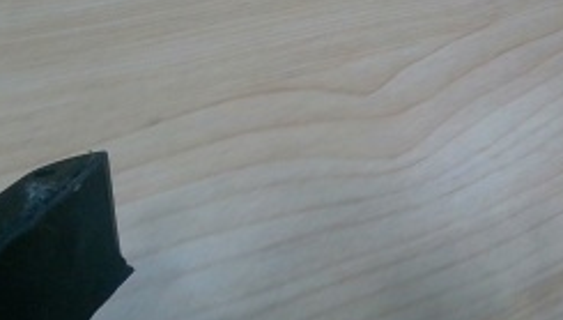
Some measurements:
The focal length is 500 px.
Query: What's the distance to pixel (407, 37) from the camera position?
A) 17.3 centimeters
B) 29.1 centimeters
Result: A
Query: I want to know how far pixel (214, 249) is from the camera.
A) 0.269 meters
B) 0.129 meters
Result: B
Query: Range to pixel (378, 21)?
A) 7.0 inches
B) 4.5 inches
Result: A
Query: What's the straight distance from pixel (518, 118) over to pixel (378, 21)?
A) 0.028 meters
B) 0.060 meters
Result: B
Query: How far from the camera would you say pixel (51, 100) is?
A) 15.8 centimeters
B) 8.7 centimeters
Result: A
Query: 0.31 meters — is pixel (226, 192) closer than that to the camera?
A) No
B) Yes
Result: B
